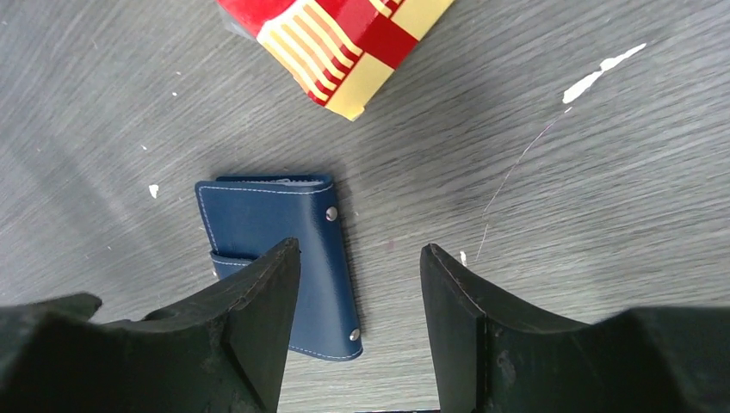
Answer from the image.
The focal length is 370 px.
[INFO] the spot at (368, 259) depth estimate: 191 millimetres.
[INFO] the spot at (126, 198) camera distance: 238 millimetres.
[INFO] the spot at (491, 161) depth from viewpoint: 148 millimetres.
